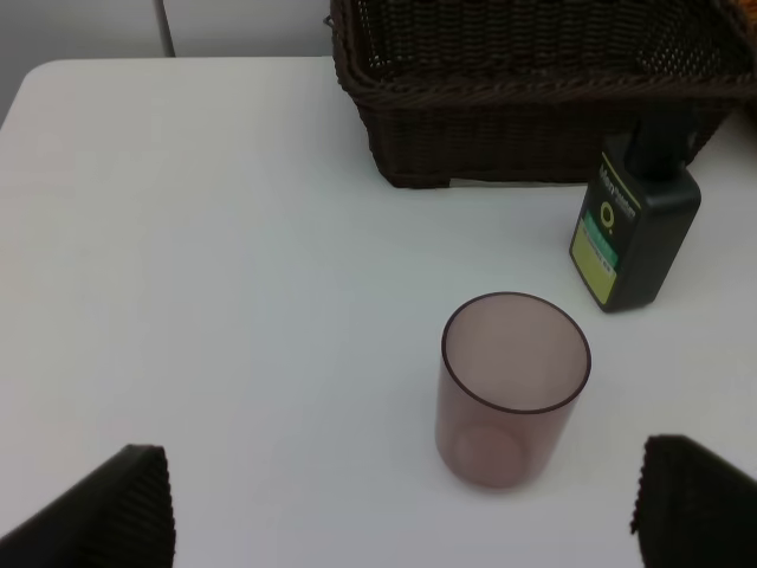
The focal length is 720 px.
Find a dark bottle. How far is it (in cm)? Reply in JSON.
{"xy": [633, 231], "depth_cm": 40.5}
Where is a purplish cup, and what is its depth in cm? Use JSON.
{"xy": [515, 392], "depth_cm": 39.6}
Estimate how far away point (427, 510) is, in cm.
37.2
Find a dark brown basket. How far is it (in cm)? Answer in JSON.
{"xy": [532, 96], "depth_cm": 45.5}
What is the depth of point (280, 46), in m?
0.665
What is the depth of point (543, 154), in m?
0.508
